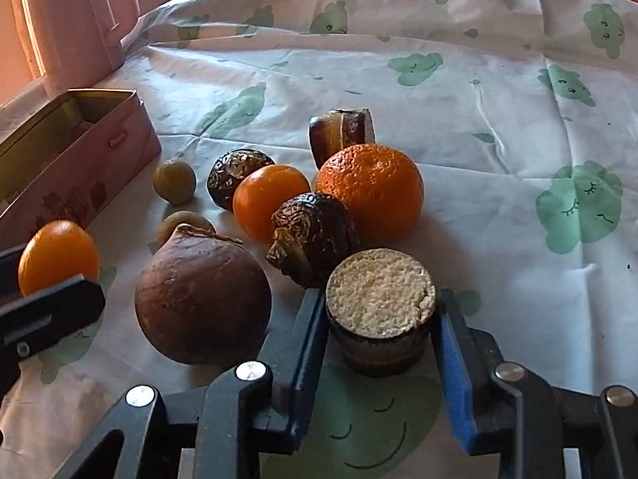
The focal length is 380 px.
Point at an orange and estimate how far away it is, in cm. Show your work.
Pixel: (376, 182)
Edge pixels: (342, 149), (410, 230)
Apparent size = sqrt((410 - 342)^2 + (230 - 149)^2) = 106 px
Real size ≈ 4.4 cm
Distance from the camera = focal length * real size / apparent size = 380 * 4.4 / 106 = 15.8 cm
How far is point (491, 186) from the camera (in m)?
0.186
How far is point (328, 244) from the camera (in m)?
0.126
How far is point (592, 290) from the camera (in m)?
0.134
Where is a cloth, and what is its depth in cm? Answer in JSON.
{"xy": [594, 229], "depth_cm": 15.5}
